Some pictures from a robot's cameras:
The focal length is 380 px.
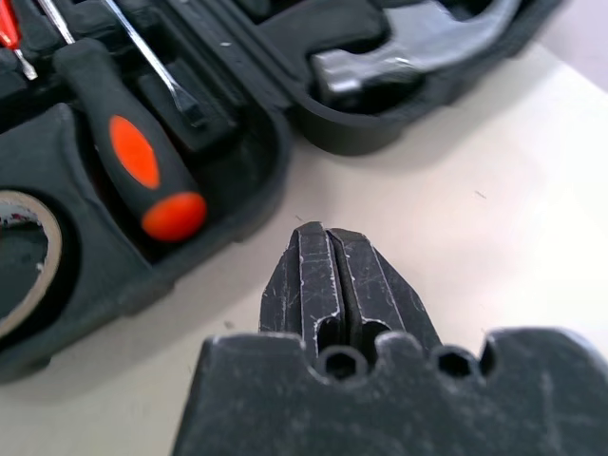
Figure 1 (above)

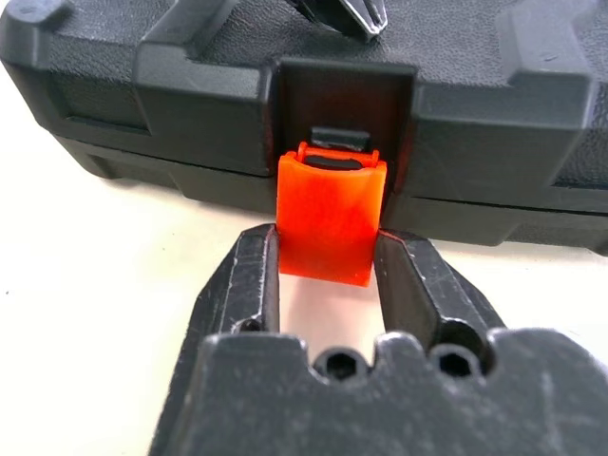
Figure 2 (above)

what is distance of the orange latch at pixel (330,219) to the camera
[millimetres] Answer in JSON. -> {"answer_mm": 101}
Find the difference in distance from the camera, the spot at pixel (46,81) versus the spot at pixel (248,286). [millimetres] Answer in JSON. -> {"answer_mm": 43}
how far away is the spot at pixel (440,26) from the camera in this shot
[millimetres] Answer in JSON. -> {"answer_mm": 106}
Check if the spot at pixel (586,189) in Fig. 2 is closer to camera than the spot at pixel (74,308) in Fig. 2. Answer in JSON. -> {"answer": true}
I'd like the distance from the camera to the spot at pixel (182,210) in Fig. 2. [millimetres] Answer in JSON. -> {"answer_mm": 154}
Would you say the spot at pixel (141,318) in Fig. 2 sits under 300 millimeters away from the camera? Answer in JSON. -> {"answer": true}
